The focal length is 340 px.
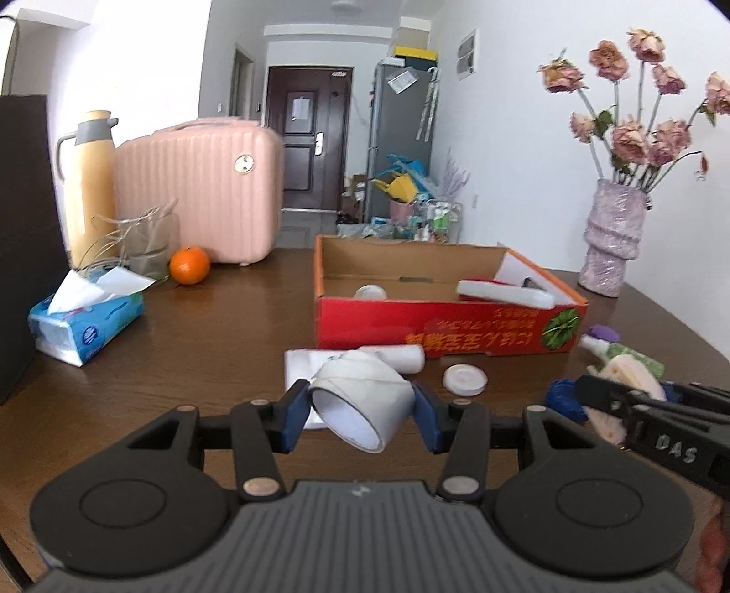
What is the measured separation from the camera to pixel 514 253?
1.754ft

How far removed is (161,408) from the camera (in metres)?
0.253

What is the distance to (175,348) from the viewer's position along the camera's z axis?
1.100 feet

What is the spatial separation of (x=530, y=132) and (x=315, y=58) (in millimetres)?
3874

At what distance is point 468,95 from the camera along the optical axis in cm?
191.1

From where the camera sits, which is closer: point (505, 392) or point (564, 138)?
point (505, 392)

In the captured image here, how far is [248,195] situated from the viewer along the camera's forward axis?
501mm

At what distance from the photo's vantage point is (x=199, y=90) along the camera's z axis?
2.099 metres

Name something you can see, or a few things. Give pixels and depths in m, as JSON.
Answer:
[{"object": "white tape roll", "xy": [365, 401], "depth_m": 0.128}]

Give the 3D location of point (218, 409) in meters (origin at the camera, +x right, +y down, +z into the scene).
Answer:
(-0.124, 0.090, 0.265)

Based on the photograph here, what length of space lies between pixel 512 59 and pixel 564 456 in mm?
1925

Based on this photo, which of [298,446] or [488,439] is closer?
[488,439]

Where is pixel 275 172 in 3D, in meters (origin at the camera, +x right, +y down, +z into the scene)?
(-0.142, -0.214, 0.515)

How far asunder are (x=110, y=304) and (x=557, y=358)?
54.5 centimetres

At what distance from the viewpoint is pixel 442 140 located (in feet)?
8.308

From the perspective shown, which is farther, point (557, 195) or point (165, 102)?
point (165, 102)

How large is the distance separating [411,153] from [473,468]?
3.204m

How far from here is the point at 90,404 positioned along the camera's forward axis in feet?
0.768
